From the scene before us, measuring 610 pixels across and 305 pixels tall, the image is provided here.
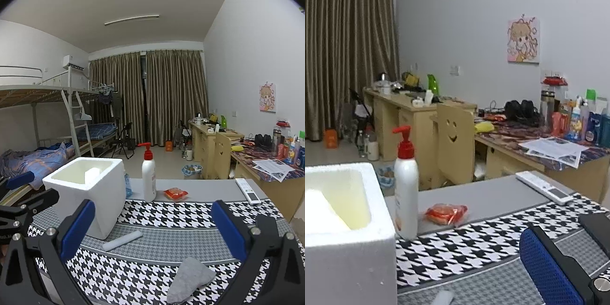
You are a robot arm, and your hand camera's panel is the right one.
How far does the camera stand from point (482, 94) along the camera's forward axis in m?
2.075

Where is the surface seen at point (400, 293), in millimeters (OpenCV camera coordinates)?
(-72, 197, 326)

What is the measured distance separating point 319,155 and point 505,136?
8.158 ft

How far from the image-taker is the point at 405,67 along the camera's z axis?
137.49 inches

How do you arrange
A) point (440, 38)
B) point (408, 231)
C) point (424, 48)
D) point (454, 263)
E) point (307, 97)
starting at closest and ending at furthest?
point (454, 263)
point (408, 231)
point (440, 38)
point (424, 48)
point (307, 97)

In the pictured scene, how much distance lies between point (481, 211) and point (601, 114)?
3.179 feet

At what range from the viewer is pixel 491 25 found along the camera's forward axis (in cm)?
183.6

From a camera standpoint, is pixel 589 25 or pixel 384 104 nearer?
pixel 589 25

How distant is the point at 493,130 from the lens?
1287 mm

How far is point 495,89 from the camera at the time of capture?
193.1cm

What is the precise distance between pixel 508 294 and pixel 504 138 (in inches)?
34.54

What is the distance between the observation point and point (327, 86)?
3.329 metres

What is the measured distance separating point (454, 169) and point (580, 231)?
0.970 metres

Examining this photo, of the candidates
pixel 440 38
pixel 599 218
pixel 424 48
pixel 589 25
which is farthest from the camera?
pixel 424 48

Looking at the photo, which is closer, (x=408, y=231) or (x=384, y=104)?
(x=408, y=231)

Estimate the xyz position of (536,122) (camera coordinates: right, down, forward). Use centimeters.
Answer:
(45.1, -16.9, 146.2)

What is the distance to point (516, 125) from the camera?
144.9 centimetres

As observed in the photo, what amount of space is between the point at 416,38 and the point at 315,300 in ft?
10.799

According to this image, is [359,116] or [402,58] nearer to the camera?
[359,116]

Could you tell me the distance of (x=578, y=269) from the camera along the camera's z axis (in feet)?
0.263

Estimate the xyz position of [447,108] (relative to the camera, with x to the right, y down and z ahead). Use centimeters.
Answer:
(-5.0, -22.7, 136.3)

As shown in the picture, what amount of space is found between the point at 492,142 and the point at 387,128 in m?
1.815

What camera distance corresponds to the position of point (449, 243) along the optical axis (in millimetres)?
448
